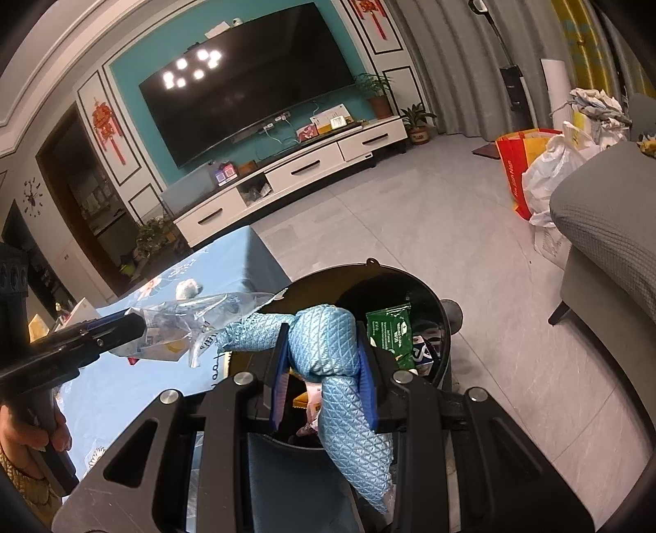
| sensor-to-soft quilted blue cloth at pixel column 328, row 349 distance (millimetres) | 93 |
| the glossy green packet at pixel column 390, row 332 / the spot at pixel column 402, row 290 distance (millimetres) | 50 |
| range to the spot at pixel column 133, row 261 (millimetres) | 2855 |
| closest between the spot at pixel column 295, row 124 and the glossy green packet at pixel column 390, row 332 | glossy green packet at pixel column 390, row 332 |
